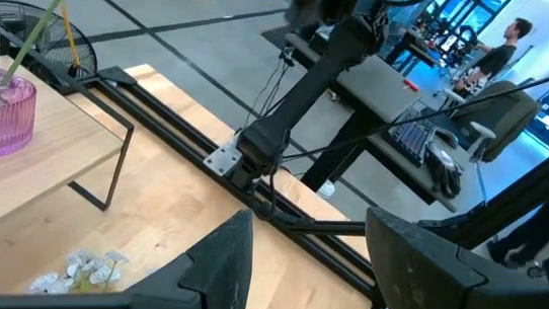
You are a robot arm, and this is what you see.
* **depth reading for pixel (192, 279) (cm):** 6.1
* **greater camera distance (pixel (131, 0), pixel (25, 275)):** pixel (131, 0)
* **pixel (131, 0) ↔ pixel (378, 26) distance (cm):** 303.1
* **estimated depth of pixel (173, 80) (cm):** 240.7
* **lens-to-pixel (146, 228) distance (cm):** 52.4
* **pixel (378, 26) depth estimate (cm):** 53.4
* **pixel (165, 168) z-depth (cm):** 63.6
